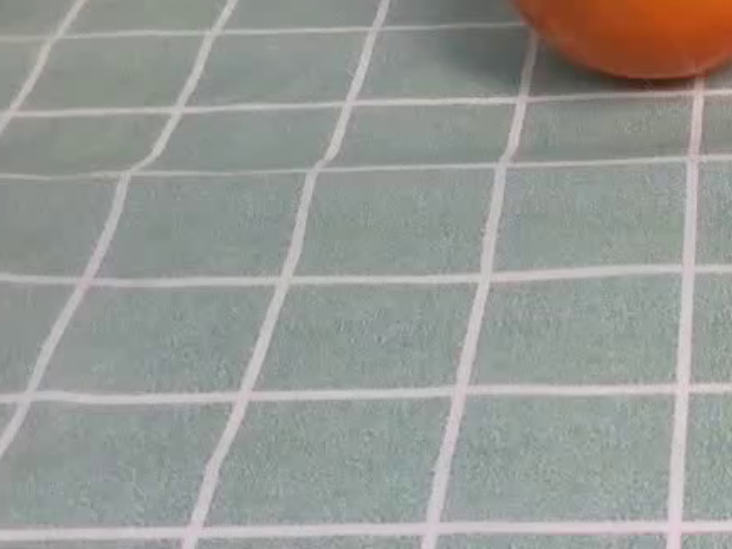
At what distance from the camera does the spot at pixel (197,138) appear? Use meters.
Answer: Around 0.43 m.
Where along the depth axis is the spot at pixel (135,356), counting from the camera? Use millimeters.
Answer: Around 359 mm.
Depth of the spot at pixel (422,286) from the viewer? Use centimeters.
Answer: Around 36 cm.
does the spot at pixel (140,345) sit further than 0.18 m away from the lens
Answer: Yep.
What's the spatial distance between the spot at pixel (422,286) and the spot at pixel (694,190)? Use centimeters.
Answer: Around 7 cm.
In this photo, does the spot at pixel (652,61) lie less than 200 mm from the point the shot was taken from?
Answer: Nope.
